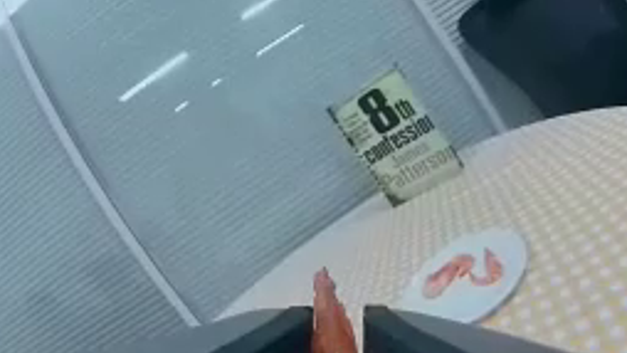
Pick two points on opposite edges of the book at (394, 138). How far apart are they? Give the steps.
Physical size: about 16.0 cm
Endpoints: (363, 161), (428, 116)
Size in pixels = sqrt((428 - 363)^2 + (161 - 116)^2) = 79 px
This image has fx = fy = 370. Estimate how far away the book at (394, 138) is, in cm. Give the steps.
Distance from the camera = focal length * physical size / size in pixels = 370 * 16.0 / 79 = 74.9 cm
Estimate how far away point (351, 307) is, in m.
0.494
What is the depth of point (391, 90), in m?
0.705
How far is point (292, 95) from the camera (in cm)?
104.1
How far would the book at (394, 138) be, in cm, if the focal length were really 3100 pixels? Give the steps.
Distance from the camera = focal length * physical size / size in pixels = 3100 * 16.0 / 79 = 627.8 cm
